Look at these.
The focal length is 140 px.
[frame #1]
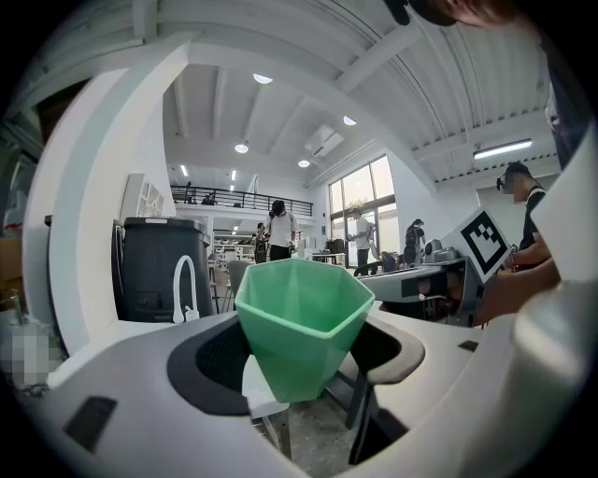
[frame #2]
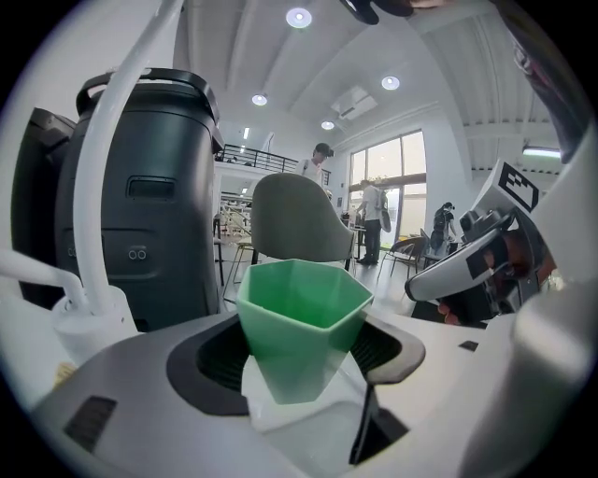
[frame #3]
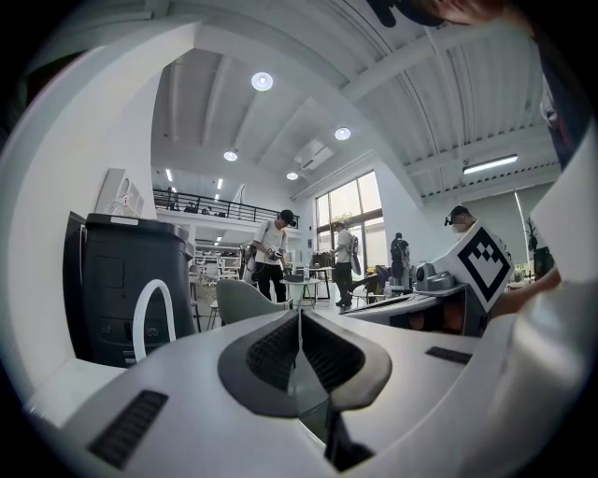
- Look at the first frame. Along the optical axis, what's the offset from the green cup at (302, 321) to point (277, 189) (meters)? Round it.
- 6.3 m
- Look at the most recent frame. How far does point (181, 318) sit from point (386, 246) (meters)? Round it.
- 5.1 m
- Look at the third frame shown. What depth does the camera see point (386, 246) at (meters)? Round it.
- 4.2 m
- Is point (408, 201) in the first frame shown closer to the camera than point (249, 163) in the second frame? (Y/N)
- Y
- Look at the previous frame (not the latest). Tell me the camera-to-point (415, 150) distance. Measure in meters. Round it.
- 3.3 m
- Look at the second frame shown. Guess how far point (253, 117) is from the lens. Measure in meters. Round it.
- 4.1 m
